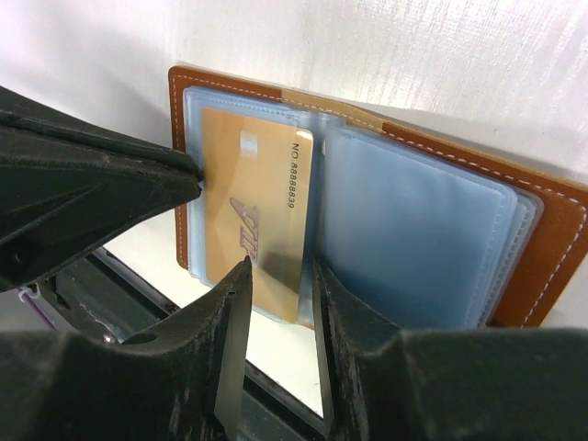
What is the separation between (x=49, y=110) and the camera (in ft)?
0.414

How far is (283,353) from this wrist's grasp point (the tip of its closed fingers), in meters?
0.068

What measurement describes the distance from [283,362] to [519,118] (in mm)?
160

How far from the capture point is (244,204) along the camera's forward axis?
0.150 m

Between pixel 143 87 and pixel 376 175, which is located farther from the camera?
pixel 143 87

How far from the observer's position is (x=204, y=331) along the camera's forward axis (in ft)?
0.260

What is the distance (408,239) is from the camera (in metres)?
0.106

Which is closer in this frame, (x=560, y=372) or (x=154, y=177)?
(x=560, y=372)

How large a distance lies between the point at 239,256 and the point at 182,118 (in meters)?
0.067

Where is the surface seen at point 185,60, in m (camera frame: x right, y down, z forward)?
(-0.047, -0.069, 0.151)

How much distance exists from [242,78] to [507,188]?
101 mm

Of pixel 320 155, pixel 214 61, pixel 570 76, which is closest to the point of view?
pixel 570 76

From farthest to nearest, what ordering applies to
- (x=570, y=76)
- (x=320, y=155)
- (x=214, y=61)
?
(x=214, y=61) → (x=320, y=155) → (x=570, y=76)

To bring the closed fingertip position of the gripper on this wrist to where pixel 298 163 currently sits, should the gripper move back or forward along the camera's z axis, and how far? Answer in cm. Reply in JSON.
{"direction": "back", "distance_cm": 2.3}

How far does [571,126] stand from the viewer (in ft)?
0.293

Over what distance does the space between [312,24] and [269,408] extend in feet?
0.724

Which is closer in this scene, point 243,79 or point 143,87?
point 243,79

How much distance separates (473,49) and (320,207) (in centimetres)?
6.6

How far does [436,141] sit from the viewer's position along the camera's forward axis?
0.105 m

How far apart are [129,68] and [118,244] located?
0.128 metres

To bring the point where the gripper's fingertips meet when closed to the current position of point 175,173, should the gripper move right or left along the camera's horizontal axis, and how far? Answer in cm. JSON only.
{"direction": "left", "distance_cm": 4.2}

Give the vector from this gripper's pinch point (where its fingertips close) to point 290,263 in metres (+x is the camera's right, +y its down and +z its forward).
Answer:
(0.004, -0.003, -0.004)

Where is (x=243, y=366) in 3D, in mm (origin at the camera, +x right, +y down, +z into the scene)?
(-18, 48, 120)

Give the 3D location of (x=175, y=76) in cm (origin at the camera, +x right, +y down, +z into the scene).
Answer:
(-5.3, -6.3, 15.5)

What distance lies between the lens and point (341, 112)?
120 mm

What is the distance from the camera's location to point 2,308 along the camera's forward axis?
0.547 metres

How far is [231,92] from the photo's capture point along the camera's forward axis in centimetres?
14.1
